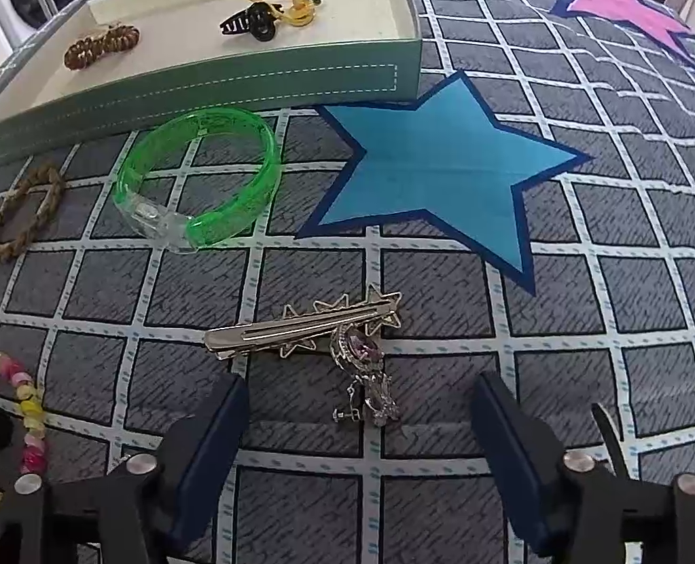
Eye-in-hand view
Query: distance from camera to the slippery silver clip? It may not be in the frame, in which case answer 'N/A'.
Result: Maybe 0.128 m.
Query: What's the camera depth reading for the spot at (157, 193)?
Result: The camera is 0.172 m from the spot at (157, 193).
